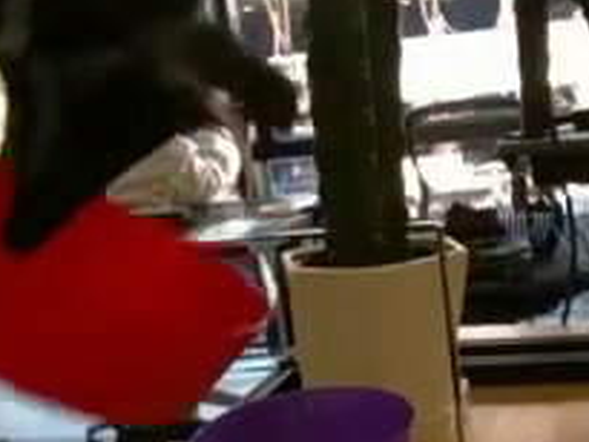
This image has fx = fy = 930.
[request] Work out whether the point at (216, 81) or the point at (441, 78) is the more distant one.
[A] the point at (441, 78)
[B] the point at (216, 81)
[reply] A
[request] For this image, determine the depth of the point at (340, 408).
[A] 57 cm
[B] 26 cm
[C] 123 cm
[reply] A
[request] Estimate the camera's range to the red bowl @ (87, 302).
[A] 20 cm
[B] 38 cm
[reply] B
